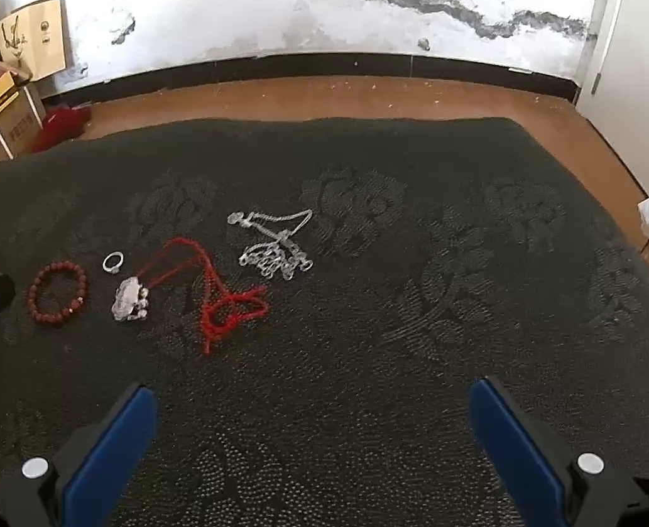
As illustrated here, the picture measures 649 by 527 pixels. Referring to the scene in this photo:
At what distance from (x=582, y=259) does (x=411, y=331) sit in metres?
0.181

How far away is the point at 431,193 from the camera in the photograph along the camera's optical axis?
330mm

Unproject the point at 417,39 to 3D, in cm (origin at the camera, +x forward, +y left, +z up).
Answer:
(131.9, -37.3, 89.3)

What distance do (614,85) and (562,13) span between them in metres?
0.371

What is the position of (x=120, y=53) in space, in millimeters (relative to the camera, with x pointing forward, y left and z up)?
(1288, 852, 898)

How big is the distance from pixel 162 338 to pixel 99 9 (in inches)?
63.15

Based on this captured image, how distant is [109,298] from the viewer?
0.263 meters

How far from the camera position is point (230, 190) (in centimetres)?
33.4

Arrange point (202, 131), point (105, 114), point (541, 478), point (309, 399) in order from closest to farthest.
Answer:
point (541, 478), point (309, 399), point (202, 131), point (105, 114)

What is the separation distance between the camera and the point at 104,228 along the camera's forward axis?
12.18 inches

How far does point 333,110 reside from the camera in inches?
50.14

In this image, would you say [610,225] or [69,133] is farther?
[69,133]

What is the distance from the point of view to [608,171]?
1118 mm

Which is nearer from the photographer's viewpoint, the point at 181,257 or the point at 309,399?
the point at 309,399

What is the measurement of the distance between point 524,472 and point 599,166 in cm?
150.1

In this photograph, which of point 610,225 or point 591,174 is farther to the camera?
point 591,174

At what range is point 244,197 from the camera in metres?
0.328

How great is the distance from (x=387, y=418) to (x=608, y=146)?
1.640m

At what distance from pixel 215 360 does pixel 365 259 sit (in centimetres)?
12.9

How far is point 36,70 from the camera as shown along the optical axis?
1.090 meters

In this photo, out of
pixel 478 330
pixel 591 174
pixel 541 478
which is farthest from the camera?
pixel 591 174

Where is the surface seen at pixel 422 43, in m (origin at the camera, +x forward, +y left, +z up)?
(1.330, -0.395, 0.883)

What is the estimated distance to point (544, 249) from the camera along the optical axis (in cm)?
29.0
